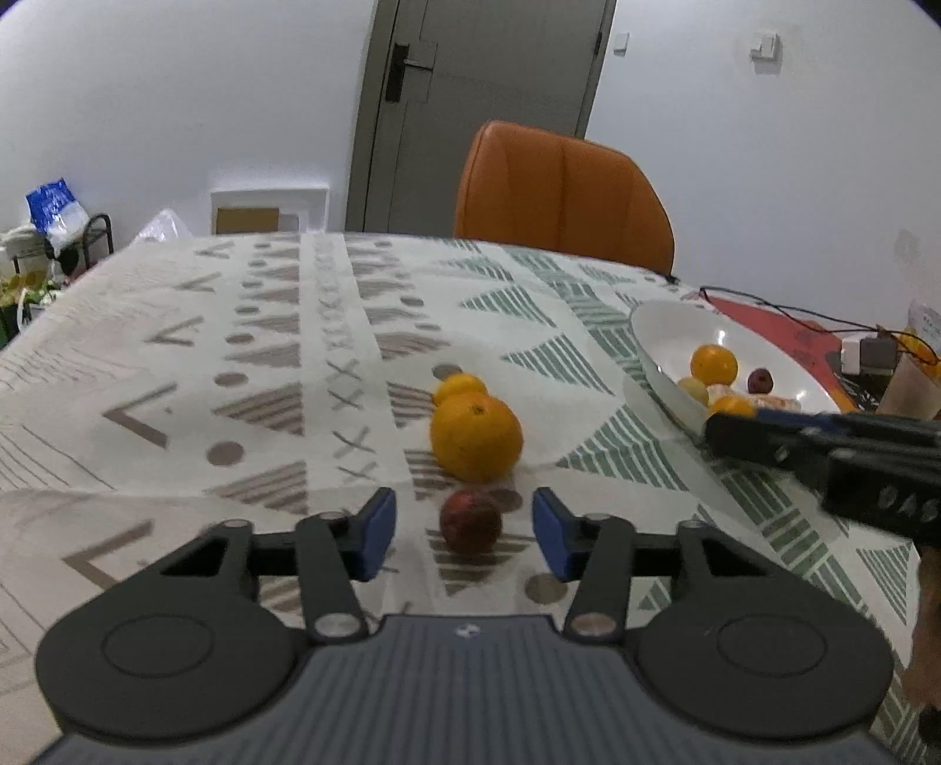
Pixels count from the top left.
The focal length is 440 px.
which is tinier in reality, the small dark red fruit near (471,524) or the large orange near (475,431)? -> small dark red fruit
what's the camera-frame offset from the small dark red fruit near (471,524) to the white plate near (668,330) (left/right, up/down, forward/back)? Give it in millimeters. Use signs: + is right and down and forward. -> 167, -102, 177
Quick one: in the image, is the small dark red fruit near (471,524) right of the small orange fruit near (713,365) or left of it? -> left
The large orange near (475,431) stays put; if you carried the small orange fruit near (713,365) there, would you move it right or left across the image? -> left
What depth direction, closer to the camera or farther from it, takes the white plate near (668,330) to the large orange near (475,431)? -> closer
The small orange fruit near (713,365) is the target. Does the small dark red fruit near (471,524) need to go farther from the camera or closer to it to reach it? Answer with one word. -> farther
To put the small orange fruit near (713,365) at the small dark red fruit near (471,524), which way in the frame must it move? Answer with up or down. -> down
